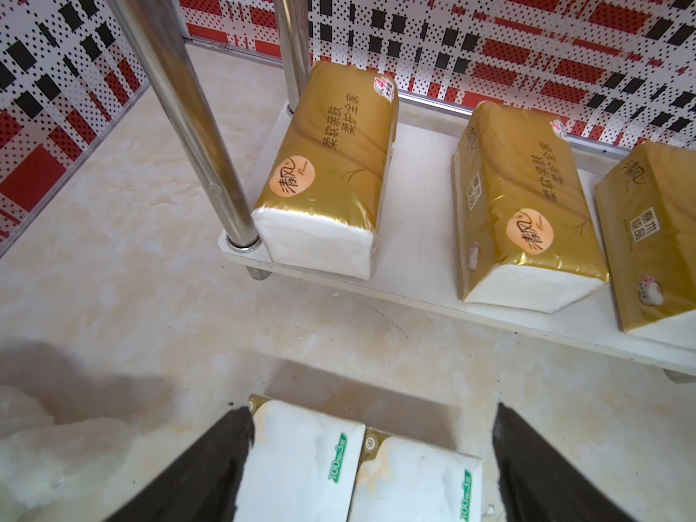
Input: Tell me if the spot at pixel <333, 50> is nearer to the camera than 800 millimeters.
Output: yes
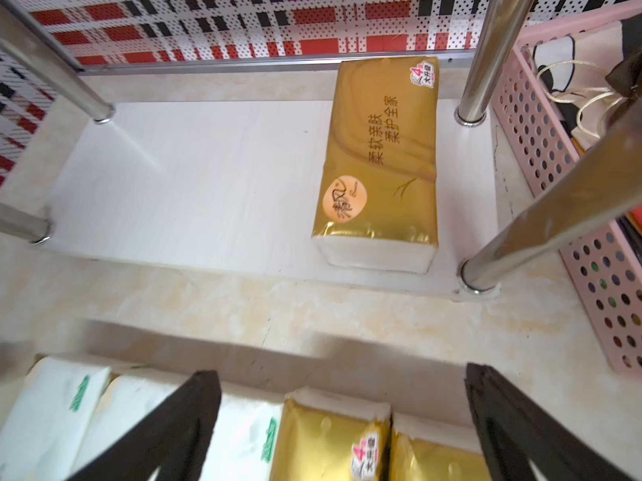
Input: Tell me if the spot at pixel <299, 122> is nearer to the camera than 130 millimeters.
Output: no
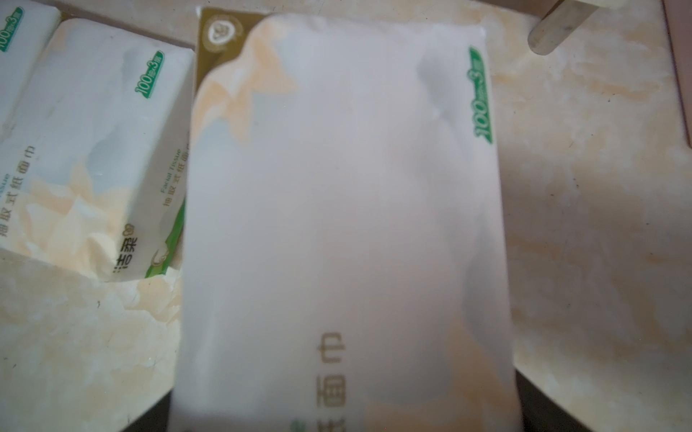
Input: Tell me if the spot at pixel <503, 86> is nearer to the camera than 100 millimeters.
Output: no
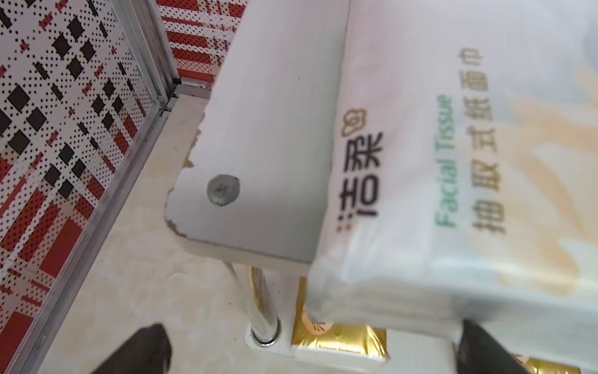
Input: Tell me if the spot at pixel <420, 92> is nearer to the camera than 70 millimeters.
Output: no
